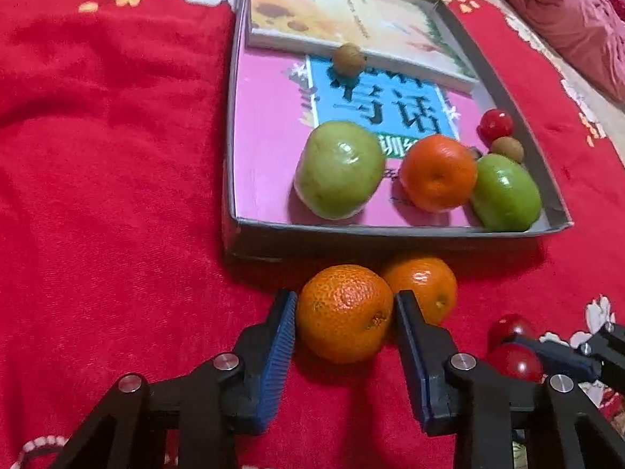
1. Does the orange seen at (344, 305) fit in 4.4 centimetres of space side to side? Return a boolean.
true
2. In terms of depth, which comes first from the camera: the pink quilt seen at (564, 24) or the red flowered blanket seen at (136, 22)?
The red flowered blanket, it seems.
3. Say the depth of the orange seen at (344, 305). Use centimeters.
Its depth is about 10.7 centimetres.
